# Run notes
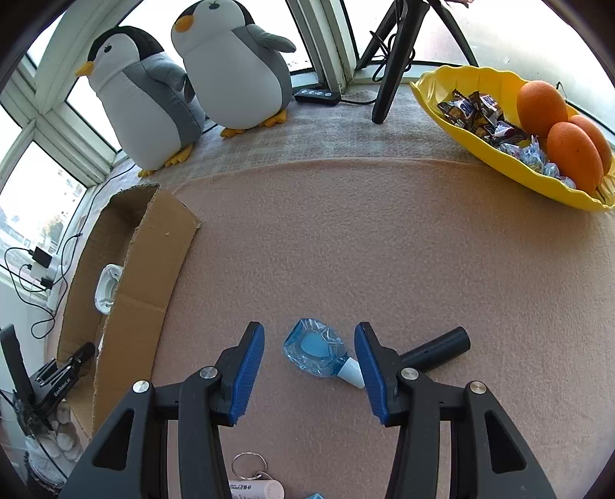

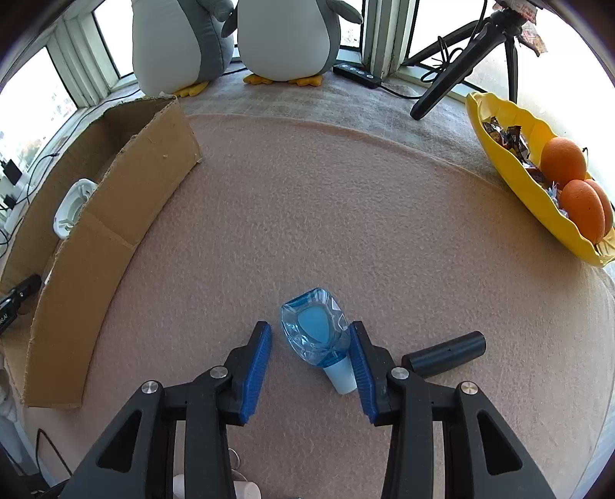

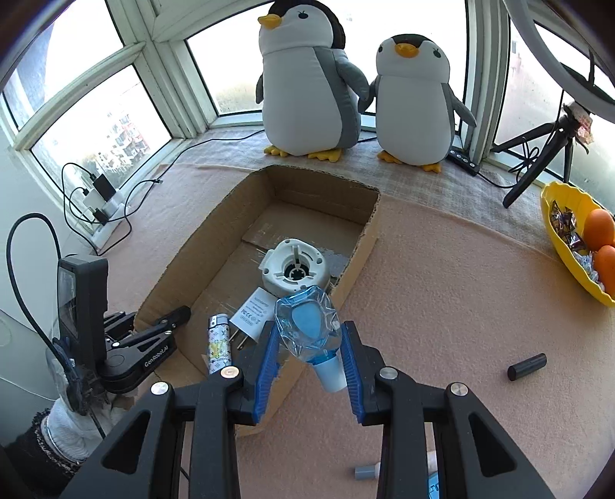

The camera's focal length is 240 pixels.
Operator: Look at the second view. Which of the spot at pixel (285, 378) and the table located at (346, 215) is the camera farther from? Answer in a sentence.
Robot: I think the table located at (346, 215).
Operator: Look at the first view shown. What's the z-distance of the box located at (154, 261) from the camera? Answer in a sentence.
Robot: The camera is 17.6 cm from the box located at (154, 261).
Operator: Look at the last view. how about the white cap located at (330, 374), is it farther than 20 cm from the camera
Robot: no
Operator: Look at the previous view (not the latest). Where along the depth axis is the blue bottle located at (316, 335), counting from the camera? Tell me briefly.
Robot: 10.8 cm.
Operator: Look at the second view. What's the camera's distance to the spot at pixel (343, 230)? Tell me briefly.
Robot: About 15.0 cm from the camera.
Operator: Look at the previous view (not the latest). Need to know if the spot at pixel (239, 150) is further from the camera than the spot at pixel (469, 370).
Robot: yes
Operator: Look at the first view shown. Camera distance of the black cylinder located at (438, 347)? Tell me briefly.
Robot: Depth: 11.4 cm.
